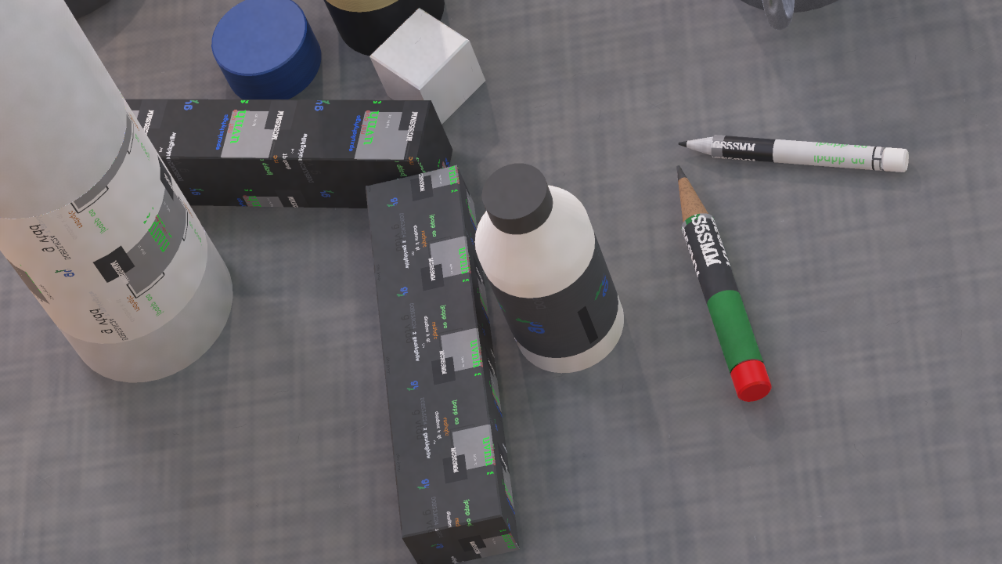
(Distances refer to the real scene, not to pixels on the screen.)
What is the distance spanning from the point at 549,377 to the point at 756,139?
158mm

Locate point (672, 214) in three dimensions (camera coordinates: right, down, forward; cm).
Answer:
(8.5, -3.4, 126.3)

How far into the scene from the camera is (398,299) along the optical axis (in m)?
1.230

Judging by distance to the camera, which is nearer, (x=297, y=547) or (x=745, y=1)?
(x=297, y=547)

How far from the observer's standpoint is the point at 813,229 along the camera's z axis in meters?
1.240

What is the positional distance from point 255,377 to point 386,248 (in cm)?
9.5

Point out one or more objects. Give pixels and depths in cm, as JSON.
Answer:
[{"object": "cylinder", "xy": [266, 49], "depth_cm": 134.2}, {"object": "marker", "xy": [722, 296], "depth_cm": 121.3}]

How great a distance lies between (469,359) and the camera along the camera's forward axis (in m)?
1.203

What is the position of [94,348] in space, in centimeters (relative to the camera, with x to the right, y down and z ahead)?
(-20.1, 3.3, 126.1)

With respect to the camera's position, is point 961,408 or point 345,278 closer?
point 961,408

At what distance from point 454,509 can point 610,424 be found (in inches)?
3.70

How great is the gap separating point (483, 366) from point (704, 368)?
0.106m

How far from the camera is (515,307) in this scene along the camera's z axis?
3.887ft

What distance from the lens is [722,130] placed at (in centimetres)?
128.2

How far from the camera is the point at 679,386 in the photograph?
1212mm

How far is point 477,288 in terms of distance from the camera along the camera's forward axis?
4.061 ft

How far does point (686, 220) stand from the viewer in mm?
1242

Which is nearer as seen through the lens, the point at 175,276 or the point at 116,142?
the point at 116,142
